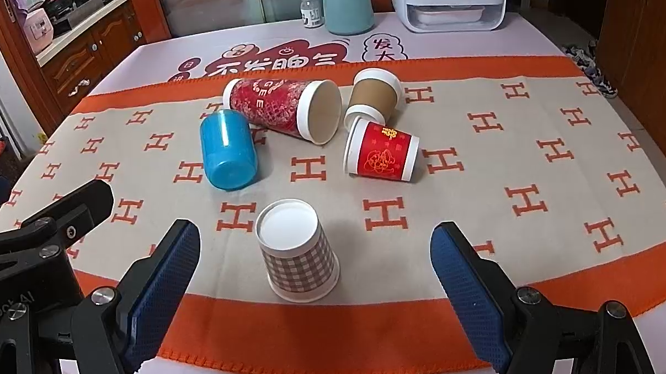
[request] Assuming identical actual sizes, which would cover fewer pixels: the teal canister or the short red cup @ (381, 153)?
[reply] the teal canister
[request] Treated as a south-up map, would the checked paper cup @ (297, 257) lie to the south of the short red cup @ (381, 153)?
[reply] no
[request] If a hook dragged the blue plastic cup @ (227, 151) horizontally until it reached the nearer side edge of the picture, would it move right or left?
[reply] left
